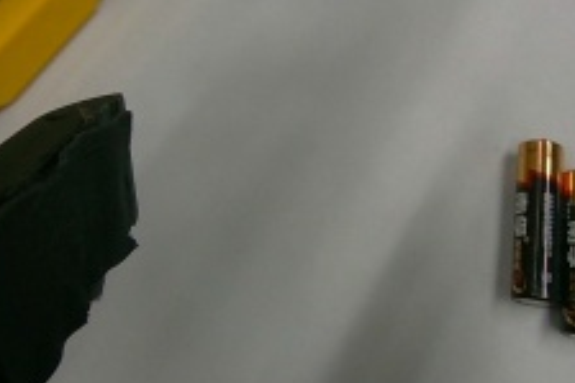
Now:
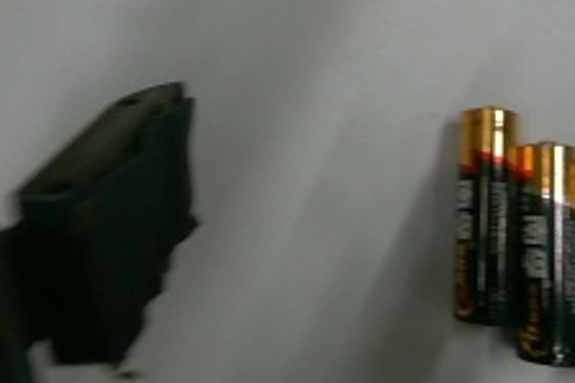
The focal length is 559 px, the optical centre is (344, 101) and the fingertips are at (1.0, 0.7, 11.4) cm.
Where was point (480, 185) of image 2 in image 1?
[534, 196]
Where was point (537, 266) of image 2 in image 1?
out of view
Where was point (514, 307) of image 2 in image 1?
[559, 289]
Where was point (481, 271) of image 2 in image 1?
[534, 260]
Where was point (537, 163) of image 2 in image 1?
out of view
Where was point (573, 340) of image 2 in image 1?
out of view
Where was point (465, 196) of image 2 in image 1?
[522, 204]
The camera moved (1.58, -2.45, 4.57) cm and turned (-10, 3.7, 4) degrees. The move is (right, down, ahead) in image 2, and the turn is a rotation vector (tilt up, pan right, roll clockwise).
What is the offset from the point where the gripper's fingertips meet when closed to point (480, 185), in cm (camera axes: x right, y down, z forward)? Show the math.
In image 1: (534, 196)
Lens distortion: small
Corrected for the turn = (534, 196) rotated by (10, -3.7, -4) degrees = (495, 85)
Shift in y = 85 - 185 = -100 px
Pixels from centre = 85 - 101 = -16 px
Depth = (focal length · move down - pixels from centre · move ahead) / shift = (559 · (-2.45) - (-16) · 4.57) / (-100) = (-1369.55 - (-73.12)) / (-100) = -1296.43 / (-100) = 13.0 cm
Right of the camera = (x - centre x) · depth / focal length = (480 - 344) · 13.0 / 559 = 3.2 cm
Down from the camera = (y - centre y) · depth / focal length = (185 - 101) · 13.0 / 559 = 2.0 cm
Offset = (right, down, depth) - fingertips = (3.2, 2.0, 13.0) - (1.0, 0.7, 11.4) = (2.2, 1.3, 1.6) cm
Between the fingers? maybe
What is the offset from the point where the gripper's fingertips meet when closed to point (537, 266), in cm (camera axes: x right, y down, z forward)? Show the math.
In image 1: out of view, so can't triangulate
Depth ≈ 12.4 cm
Right of the camera = (x - centre x) · depth / focal length = (537 - 344) · 12.4 / 559 = 4.3 cm
Down from the camera = (y - centre y) · depth / focal length = (266 - 101) · 12.4 / 559 = 3.7 cm
Offset = (right, down, depth) - fingertips = (4.3, 3.7, 12.4) - (1.0, 0.7, 11.4) = (3.3, 3.0, 1.0) cm
Between the fingers? no
